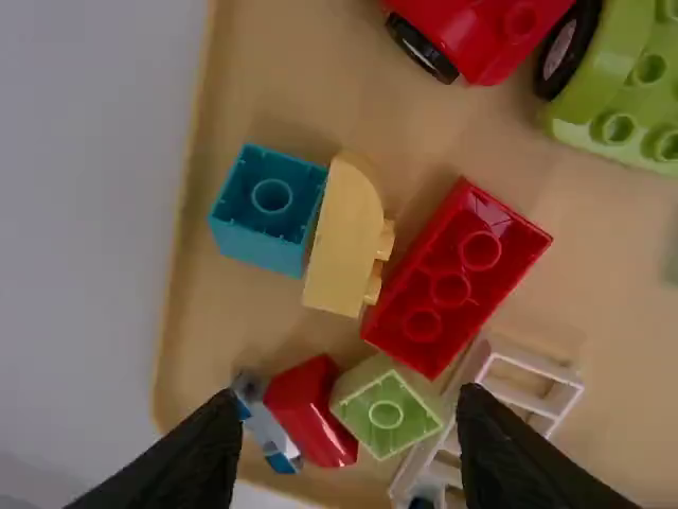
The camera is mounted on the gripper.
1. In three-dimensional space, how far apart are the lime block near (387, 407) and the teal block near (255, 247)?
8.1 centimeters.
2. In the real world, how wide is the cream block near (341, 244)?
2.4 centimeters.
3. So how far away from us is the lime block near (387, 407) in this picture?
16.2 centimeters.
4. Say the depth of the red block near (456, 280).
14.2 centimeters.
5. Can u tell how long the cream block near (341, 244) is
4.6 centimeters.
